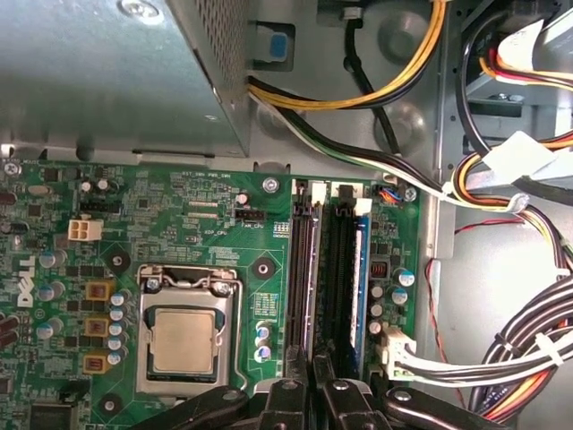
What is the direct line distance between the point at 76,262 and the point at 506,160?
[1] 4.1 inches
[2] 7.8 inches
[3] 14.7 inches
2
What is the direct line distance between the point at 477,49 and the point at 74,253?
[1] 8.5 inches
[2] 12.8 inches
1
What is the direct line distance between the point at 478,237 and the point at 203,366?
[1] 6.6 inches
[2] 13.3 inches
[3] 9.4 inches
1
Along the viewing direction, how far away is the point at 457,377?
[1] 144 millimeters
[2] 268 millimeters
1
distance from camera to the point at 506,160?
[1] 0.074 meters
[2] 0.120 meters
2
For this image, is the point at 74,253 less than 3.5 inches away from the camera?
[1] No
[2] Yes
1
